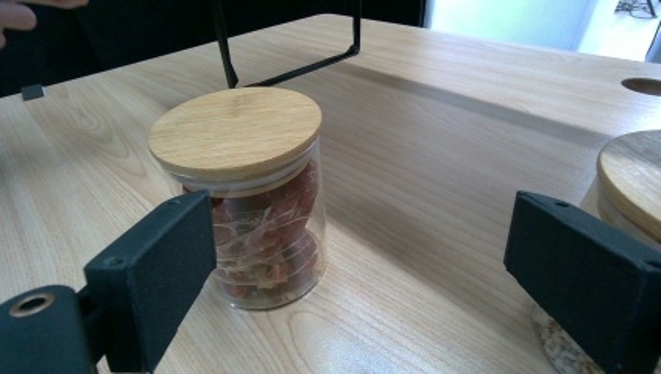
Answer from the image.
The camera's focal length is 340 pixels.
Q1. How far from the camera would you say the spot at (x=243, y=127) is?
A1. 13.0 centimeters

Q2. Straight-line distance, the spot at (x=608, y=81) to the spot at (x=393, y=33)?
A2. 30.3 centimeters

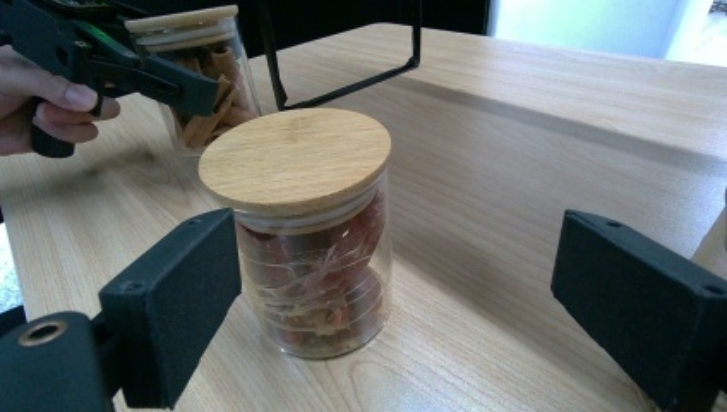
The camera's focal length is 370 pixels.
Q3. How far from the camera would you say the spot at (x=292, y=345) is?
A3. 15.4 centimeters

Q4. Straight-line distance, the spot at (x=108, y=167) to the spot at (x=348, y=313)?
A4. 28.0 centimeters

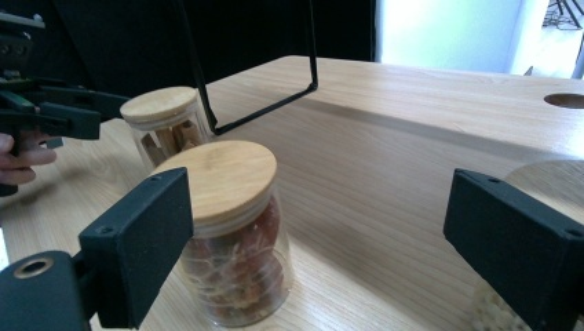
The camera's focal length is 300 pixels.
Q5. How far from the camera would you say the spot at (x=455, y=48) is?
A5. 159.8 centimeters

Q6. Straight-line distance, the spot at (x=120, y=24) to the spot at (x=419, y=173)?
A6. 122.5 centimeters

